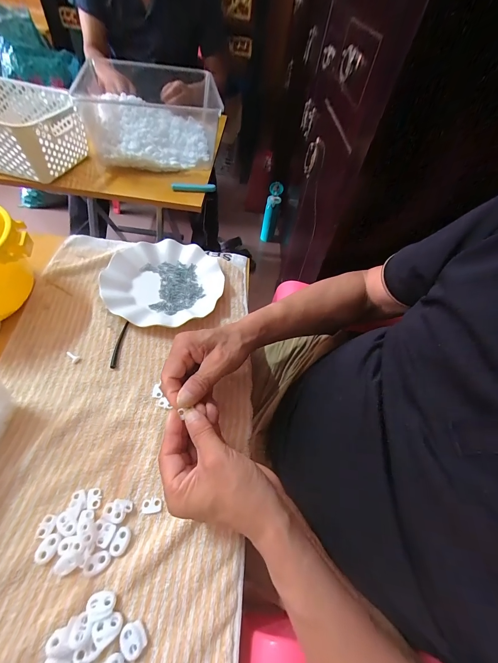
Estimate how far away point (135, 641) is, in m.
0.23
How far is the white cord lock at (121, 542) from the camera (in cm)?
26.4
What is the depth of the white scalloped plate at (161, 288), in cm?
44.7
